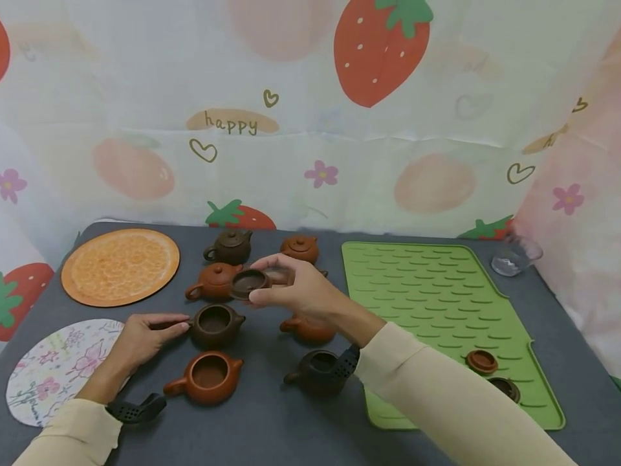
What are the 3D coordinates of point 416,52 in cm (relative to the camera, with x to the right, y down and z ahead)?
(15.7, -30.0, 50.7)

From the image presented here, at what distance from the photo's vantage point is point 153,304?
1.957 ft

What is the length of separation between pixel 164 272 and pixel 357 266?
396 mm

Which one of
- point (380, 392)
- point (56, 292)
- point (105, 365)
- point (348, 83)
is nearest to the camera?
point (380, 392)

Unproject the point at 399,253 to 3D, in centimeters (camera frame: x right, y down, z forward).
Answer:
(19.9, 5.2, 76.0)

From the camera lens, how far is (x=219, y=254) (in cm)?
66.0

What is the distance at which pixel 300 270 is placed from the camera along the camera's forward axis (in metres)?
0.420

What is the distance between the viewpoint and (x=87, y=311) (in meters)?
0.568

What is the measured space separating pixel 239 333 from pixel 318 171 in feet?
1.234

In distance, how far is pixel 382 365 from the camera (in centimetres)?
35.5

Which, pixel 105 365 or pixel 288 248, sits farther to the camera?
pixel 288 248

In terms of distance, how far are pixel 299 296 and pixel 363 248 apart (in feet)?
1.285

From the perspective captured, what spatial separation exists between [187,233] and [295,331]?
0.372m

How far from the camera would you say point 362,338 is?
1.249 ft

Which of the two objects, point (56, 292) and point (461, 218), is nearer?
point (56, 292)

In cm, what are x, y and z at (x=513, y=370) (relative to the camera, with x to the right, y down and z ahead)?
(33.8, 25.5, 57.5)

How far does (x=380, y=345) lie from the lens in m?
0.361

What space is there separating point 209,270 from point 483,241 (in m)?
0.635

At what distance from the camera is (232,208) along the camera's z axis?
735 mm

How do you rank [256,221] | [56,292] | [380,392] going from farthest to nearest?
[256,221] → [56,292] → [380,392]

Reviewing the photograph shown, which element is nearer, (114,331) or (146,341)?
(146,341)

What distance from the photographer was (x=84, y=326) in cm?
54.8

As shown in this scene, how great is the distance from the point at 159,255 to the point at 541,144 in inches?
29.82
